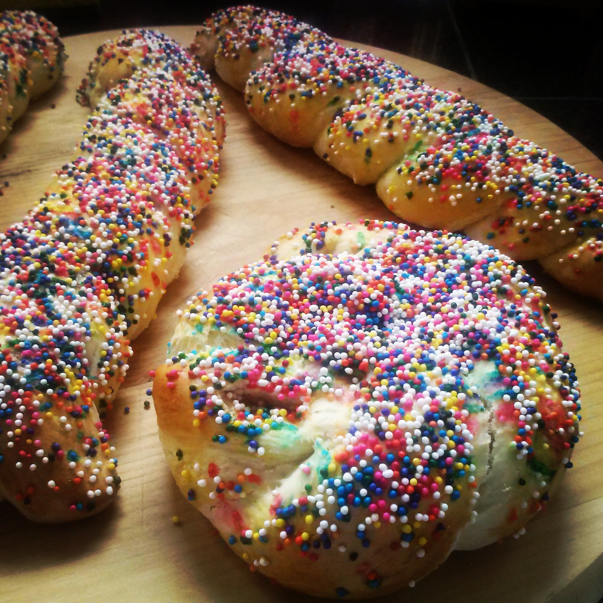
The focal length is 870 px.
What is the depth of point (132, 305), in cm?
28.2
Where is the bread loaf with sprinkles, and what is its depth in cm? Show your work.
Location: (367, 404)
Edge pixels: (162, 440), (572, 371)
Size in the image = sqrt((572 - 162)^2 + (440 - 371)^2) = 416 px
Real size ≈ 11.5 cm
Distance from the camera = focal length * real size / size in the image = 870 * 11.5 / 416 = 24.1 cm
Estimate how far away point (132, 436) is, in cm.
26.8
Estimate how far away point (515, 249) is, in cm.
31.0
